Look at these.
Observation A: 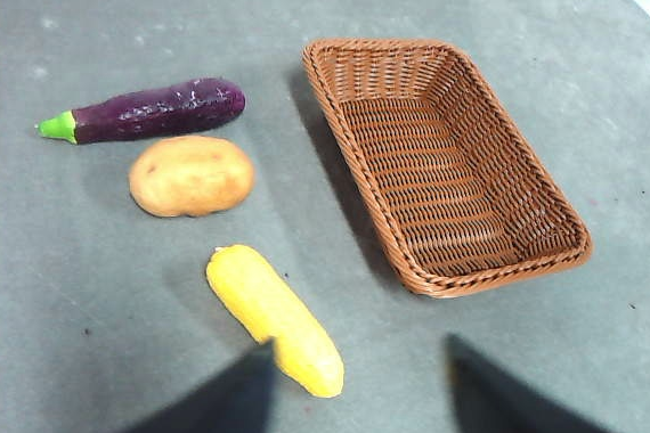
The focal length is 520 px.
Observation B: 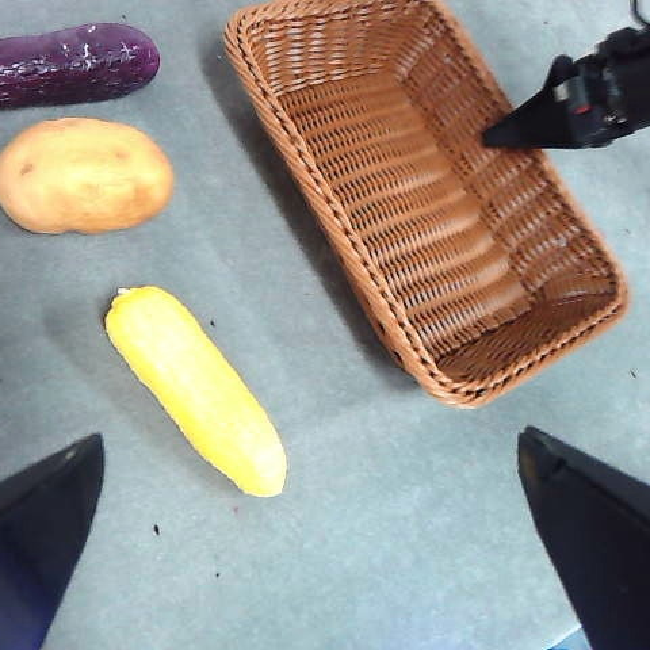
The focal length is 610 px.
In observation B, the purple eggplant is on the left.
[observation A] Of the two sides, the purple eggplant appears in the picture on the left.
